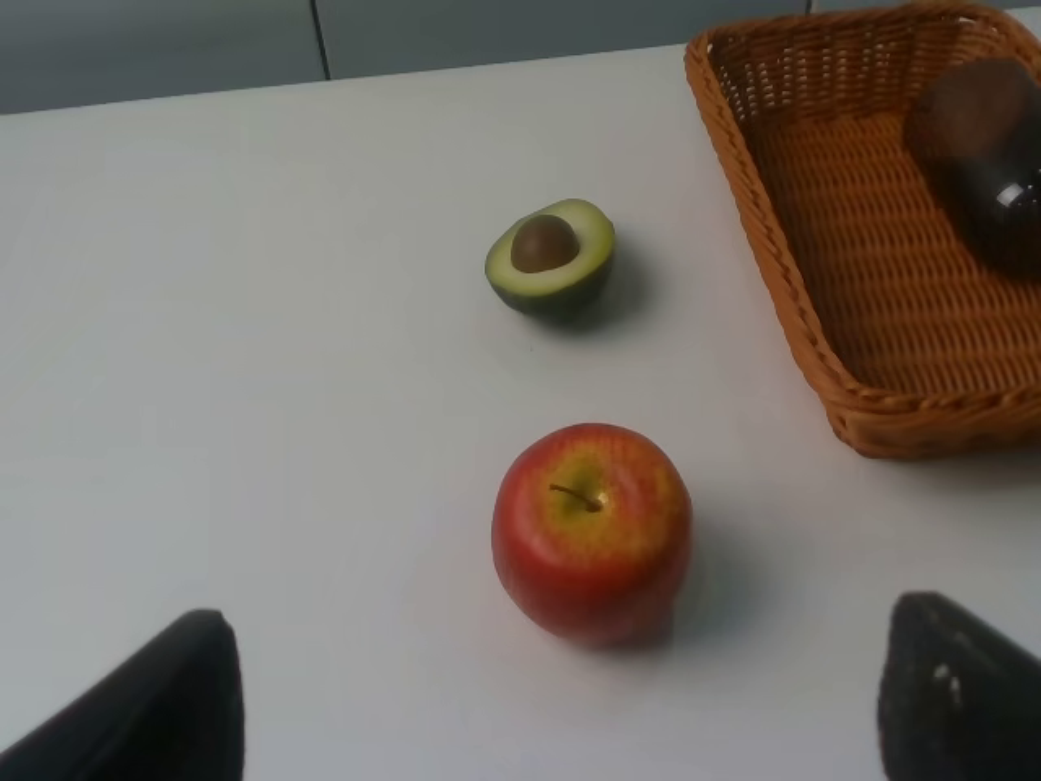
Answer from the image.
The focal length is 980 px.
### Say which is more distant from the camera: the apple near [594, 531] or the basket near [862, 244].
basket

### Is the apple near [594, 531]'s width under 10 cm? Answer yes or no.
yes

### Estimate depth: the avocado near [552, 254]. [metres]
0.478

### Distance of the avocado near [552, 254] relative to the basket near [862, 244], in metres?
0.169

